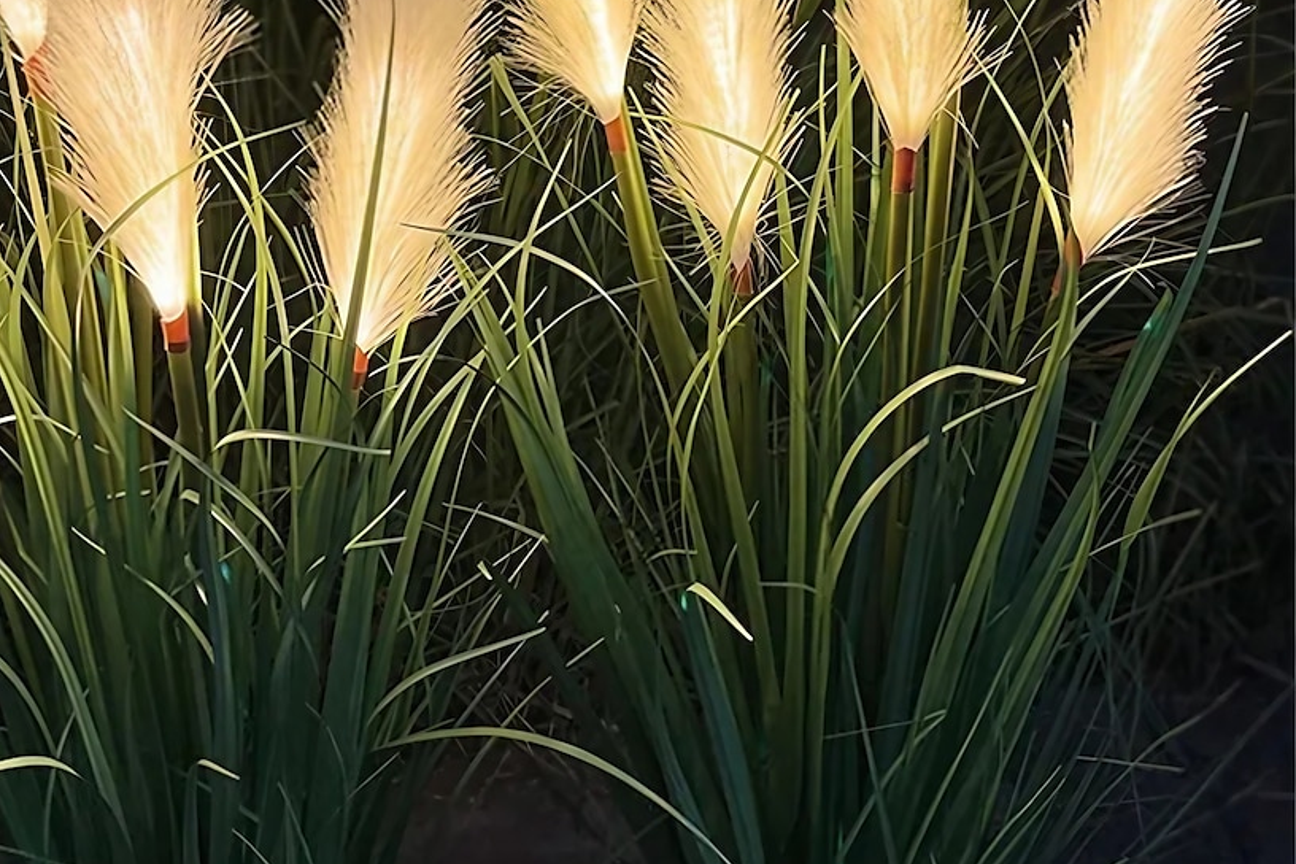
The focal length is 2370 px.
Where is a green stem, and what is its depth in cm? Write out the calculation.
Location: (896, 378)
Edge pixels: (877, 650), (901, 150)
Apparent size = sqrt((901 - 877)^2 + (650 - 150)^2) = 501 px
True size ≈ 19.8 cm
Distance = focal length * true size / apparent size = 2370 * 19.8 / 501 = 93.7 cm
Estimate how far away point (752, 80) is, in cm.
90.1
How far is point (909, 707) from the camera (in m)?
0.926
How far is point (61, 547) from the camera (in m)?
0.892
